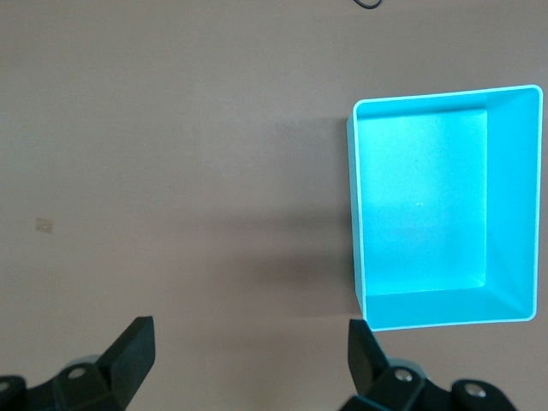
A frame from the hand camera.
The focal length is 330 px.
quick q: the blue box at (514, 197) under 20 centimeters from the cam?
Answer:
nope
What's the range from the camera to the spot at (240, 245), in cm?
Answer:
56.1 centimeters
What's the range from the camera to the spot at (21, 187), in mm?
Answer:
559 millimeters
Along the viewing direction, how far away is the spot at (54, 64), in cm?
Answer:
53.1 centimeters
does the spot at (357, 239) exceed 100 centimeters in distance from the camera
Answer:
nope
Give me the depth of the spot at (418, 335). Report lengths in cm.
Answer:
57.3 centimeters
